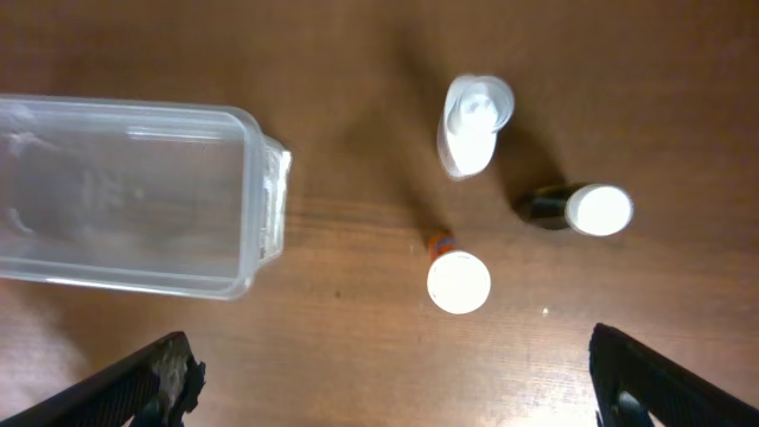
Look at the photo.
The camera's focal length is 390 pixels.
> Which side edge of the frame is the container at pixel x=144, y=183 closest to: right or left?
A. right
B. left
B.
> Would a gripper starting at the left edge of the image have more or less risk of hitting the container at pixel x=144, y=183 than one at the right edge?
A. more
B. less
A.
